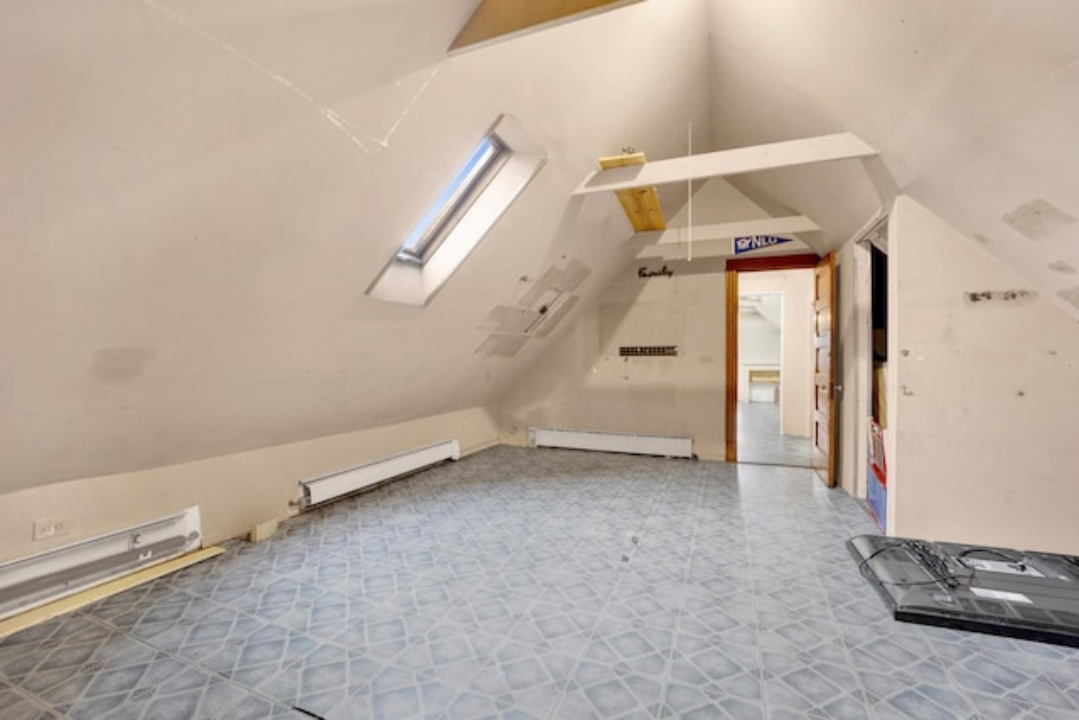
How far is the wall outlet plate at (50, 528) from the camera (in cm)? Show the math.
Endpoints: (32, 532), (67, 526)
Physical size ≈ 17.5 cm
Apparent size = sqrt((67 - 32)^2 + (532 - 526)^2) = 36 px
Focal length ≈ 460 px
Depth = focal length * physical size / apparent size = 460 * 17.5 / 36 = 223.6 cm
